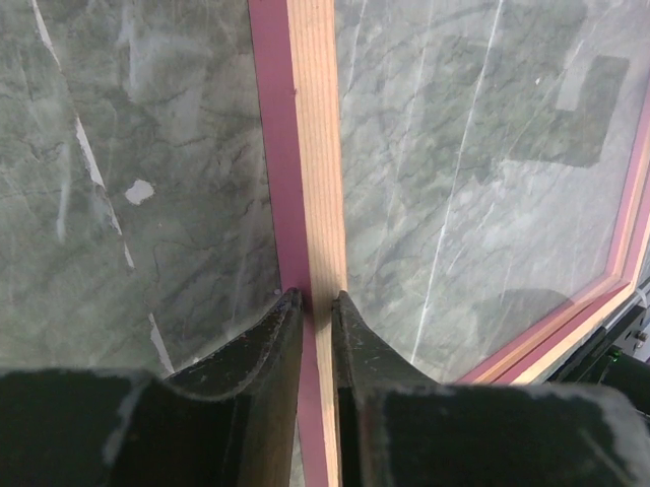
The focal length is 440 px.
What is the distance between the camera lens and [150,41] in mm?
111

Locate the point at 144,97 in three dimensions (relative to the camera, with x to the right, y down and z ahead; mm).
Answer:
(-47, -38, 115)

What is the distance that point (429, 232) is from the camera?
20.5 cm

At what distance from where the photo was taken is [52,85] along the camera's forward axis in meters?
0.102

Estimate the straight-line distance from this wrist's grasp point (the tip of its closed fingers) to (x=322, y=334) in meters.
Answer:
0.014

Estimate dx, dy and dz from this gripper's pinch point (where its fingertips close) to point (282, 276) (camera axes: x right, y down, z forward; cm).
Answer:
(-1.2, -0.7, 0.8)

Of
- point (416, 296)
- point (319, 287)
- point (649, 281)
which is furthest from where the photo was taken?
point (649, 281)

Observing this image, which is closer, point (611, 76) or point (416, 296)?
point (416, 296)

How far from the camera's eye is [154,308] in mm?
134

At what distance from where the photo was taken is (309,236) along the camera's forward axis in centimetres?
13.9

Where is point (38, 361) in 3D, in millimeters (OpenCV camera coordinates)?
(-77, 32, 118)

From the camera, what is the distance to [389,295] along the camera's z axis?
200mm

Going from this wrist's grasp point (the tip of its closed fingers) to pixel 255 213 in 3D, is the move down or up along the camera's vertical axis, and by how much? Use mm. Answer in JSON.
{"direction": "up", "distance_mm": 28}

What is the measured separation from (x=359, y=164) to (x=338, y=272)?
0.143ft

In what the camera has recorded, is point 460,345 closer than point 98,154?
No

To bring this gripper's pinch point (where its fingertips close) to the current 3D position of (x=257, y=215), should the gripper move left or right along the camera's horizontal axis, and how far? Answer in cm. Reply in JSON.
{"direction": "left", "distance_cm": 2.0}

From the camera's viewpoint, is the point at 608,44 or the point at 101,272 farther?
the point at 608,44

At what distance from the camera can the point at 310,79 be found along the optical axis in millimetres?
125

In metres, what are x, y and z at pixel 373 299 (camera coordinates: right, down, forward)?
(0.022, 0.025, 0.194)

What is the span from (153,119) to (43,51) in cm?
2.7

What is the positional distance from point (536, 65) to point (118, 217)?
0.208m

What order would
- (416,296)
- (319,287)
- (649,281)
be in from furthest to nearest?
(649,281)
(416,296)
(319,287)

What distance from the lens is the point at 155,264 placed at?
12.9cm

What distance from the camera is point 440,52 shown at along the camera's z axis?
174 mm

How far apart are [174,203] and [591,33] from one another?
249mm

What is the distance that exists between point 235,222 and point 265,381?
0.076 meters

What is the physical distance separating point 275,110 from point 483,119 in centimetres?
11.8
